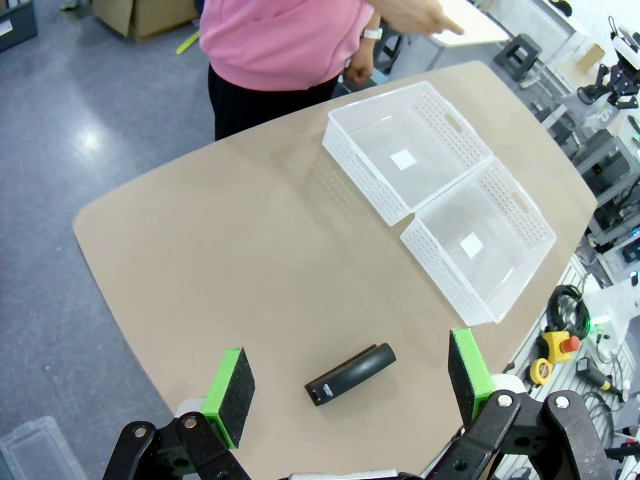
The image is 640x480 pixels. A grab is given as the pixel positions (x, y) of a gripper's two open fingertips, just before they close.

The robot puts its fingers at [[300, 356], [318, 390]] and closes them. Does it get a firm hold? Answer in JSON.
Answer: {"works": false, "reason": "finger_hits_object"}

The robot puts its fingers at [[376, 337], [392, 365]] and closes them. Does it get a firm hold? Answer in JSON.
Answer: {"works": false, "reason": "off_balance"}

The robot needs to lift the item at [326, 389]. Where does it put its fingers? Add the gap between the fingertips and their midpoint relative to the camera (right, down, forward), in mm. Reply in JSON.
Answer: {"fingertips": [[338, 358], [356, 390]], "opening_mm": 51, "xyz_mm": [36, 172, 461]}

